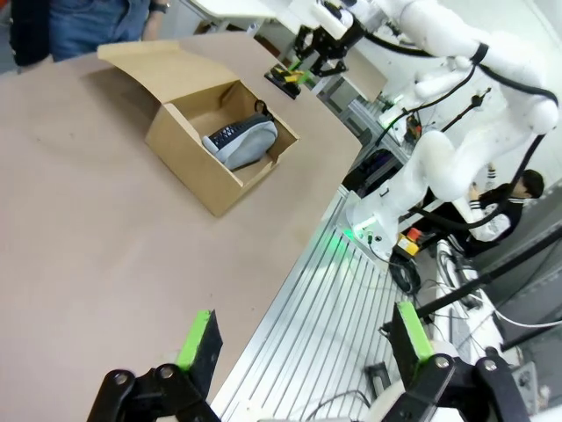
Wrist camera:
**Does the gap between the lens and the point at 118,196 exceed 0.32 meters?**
Yes.

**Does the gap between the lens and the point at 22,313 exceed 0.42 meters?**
No.

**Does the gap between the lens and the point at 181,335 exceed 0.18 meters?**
Yes.

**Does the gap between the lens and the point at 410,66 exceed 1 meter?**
Yes.

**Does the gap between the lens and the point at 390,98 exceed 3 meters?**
No.

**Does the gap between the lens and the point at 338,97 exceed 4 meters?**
No.

